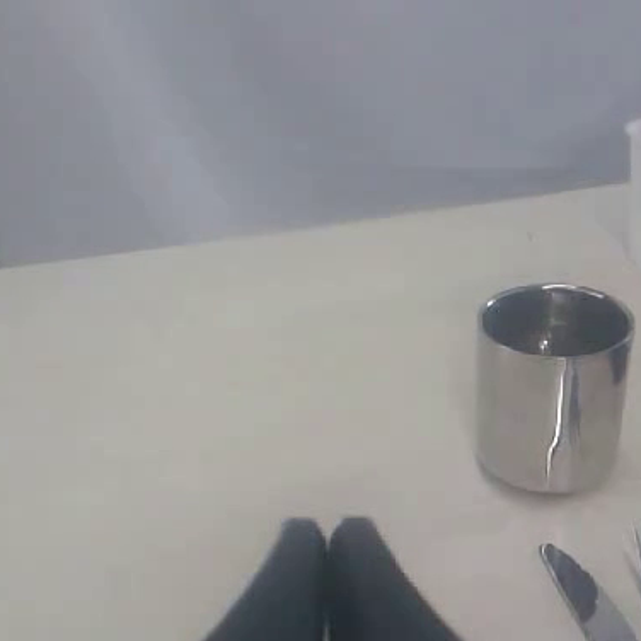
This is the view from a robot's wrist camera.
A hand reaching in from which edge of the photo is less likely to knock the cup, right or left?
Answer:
Left
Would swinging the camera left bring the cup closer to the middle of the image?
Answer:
No
